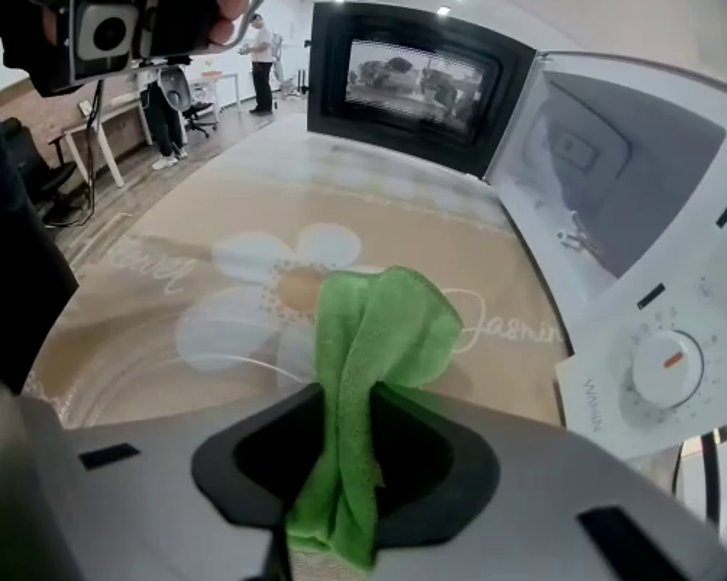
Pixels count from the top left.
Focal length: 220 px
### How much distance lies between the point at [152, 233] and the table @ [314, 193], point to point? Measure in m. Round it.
~0.19 m

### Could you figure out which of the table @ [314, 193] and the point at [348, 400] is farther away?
the table @ [314, 193]

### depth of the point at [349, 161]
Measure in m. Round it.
~0.32 m

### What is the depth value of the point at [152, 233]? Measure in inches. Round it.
~6 in

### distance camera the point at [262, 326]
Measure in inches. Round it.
~5 in

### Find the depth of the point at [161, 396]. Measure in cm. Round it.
~10 cm

